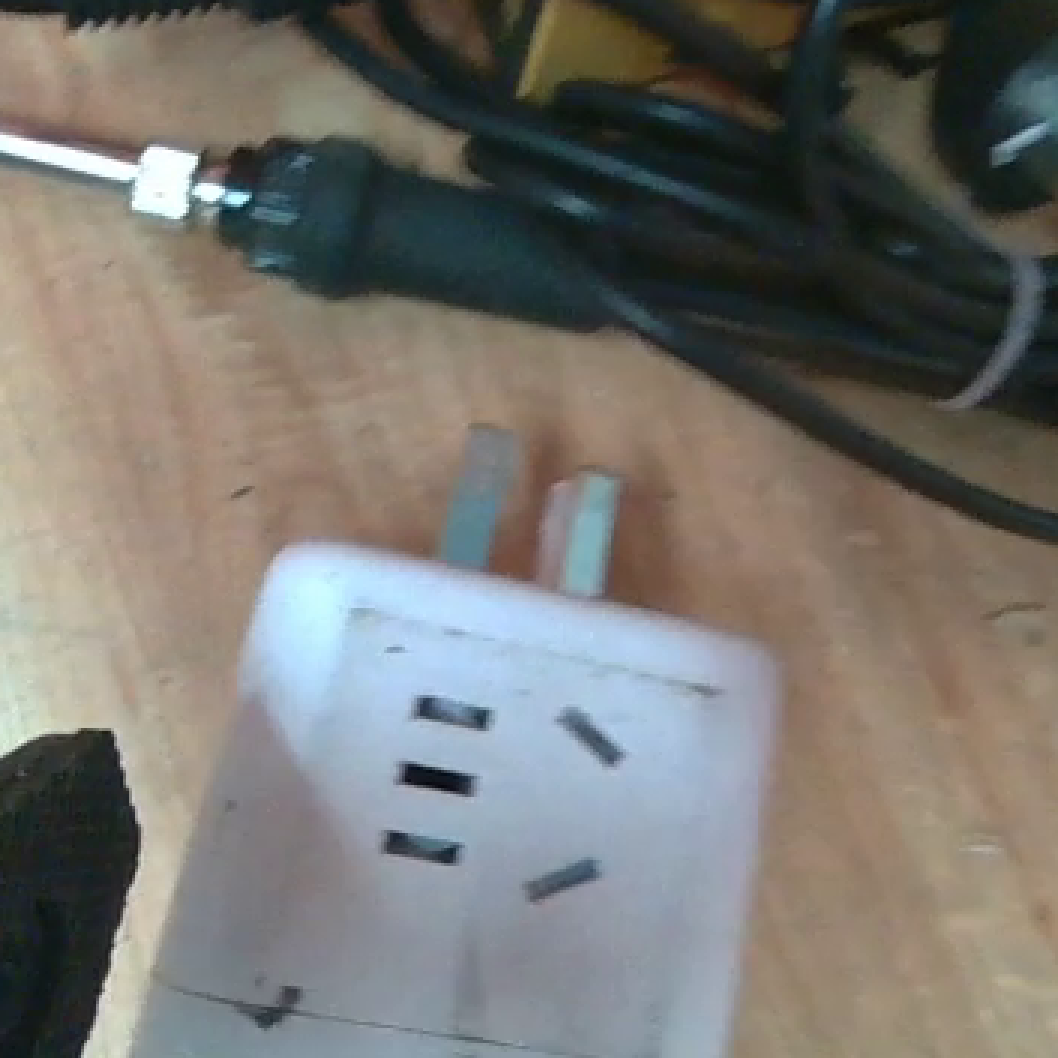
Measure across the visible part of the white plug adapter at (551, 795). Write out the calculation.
Real size ≈ 5.4 cm
Opposite edges: (222, 746), (758, 826)
Size in the image = √((758 − 222)² + (826 − 746)²) = 542 px
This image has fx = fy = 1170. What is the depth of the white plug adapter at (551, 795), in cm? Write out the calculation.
Depth = focal length × real size ÷ size in the image = 1170 × 5.4 ÷ 542 = 11.7 cm
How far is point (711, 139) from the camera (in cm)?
16.4
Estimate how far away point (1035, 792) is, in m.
0.19
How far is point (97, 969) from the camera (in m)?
0.09
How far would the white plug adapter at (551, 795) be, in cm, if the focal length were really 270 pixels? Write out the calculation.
Depth = focal length × real size ÷ size in the image = 270 × 5.4 ÷ 542 = 2.7 cm
